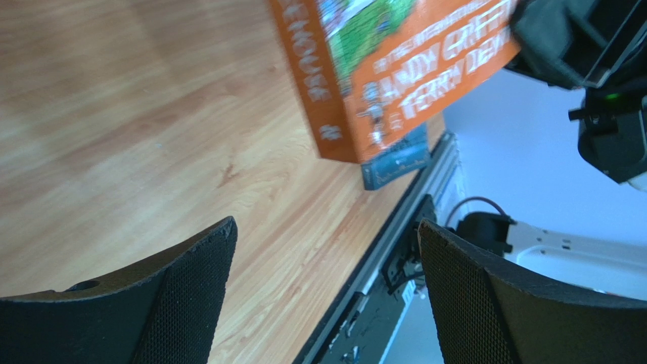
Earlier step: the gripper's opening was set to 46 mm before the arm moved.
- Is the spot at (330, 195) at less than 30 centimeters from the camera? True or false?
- false
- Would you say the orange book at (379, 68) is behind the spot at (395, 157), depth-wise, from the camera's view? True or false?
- false
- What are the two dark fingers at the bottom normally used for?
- Gripping objects
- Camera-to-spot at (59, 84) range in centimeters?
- 18.3 centimeters
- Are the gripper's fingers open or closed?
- Open
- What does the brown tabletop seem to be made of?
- Wood or wood-look laminate
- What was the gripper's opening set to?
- The gripper's opening was set to 46 mm.
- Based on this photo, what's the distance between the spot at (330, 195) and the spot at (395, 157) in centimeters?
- 13.4 centimeters
